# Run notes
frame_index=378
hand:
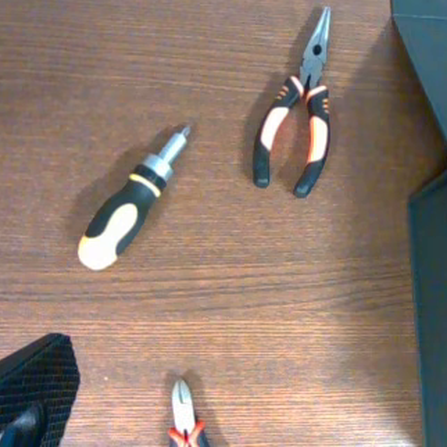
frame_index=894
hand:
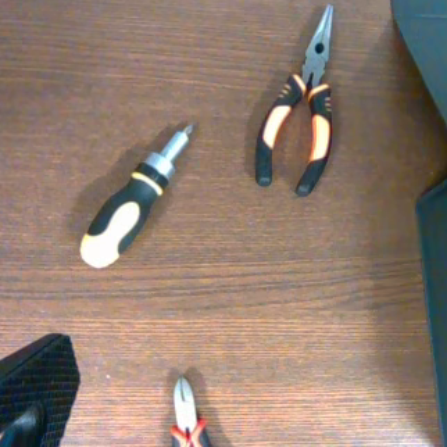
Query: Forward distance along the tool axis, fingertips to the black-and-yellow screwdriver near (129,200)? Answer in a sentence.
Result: The along-axis distance from the fingertips to the black-and-yellow screwdriver near (129,200) works out to 0.194 m.
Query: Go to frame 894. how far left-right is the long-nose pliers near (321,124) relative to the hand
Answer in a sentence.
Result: I need to move sideways to line up with the long-nose pliers near (321,124), and the move is 0.024 m right.
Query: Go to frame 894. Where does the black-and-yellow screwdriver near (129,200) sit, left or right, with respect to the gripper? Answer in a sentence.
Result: Horizontally, the black-and-yellow screwdriver near (129,200) is offset from the gripper to the left.
